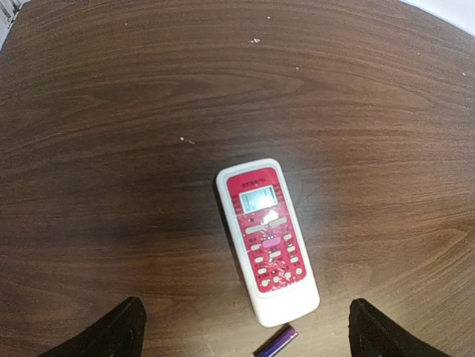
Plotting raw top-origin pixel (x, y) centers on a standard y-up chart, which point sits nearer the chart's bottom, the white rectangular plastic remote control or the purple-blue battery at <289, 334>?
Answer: The white rectangular plastic remote control.
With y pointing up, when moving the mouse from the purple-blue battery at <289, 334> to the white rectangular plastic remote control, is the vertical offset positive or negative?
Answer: Positive.
